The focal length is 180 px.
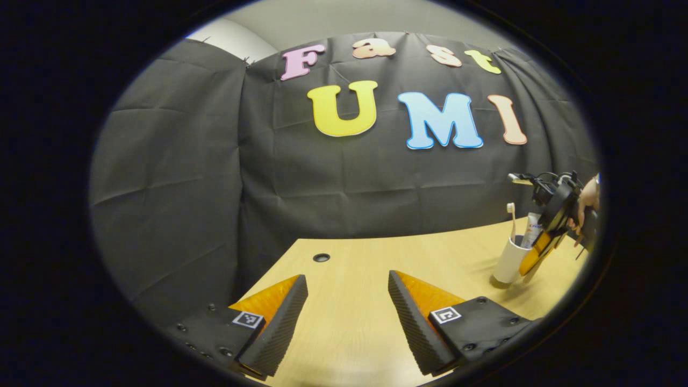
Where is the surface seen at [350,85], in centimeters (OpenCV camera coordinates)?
(3.0, -64.0, 69.5)

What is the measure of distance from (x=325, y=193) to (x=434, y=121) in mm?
664

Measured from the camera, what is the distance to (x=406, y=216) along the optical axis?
29.96 inches

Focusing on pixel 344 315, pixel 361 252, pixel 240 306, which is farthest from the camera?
pixel 361 252

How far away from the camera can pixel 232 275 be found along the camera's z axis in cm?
73.9

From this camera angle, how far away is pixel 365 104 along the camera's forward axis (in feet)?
2.322

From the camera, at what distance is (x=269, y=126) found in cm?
77.4

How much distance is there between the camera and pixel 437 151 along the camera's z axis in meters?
0.691

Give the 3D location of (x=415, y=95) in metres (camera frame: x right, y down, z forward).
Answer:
(0.352, -0.575, 0.661)

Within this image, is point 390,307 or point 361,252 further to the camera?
point 361,252

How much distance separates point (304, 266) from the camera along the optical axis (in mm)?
561

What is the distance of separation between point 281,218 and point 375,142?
624 millimetres

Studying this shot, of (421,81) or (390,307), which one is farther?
(421,81)

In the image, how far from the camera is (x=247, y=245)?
2.938ft

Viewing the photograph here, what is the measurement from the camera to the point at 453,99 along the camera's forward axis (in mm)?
629

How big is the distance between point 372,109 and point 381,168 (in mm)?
329

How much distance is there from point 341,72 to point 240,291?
5.059 feet

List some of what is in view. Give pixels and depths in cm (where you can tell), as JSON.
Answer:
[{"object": "cup", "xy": [507, 262]}, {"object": "light wooden table", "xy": [376, 257], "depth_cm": 58.8}]
